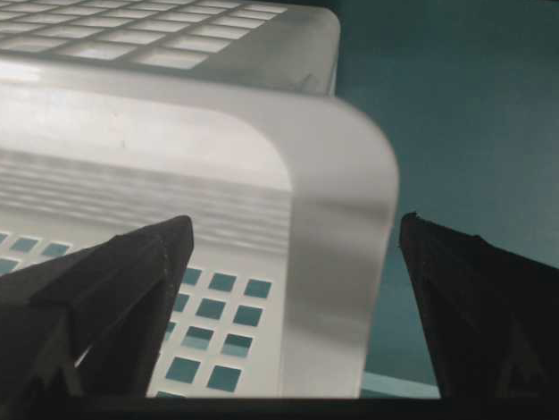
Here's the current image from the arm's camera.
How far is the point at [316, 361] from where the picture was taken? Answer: 4.6 inches
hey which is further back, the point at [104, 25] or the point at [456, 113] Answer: the point at [456, 113]
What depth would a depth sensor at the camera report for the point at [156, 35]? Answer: 5.3 inches
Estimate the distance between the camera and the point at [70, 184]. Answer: 10.0 inches
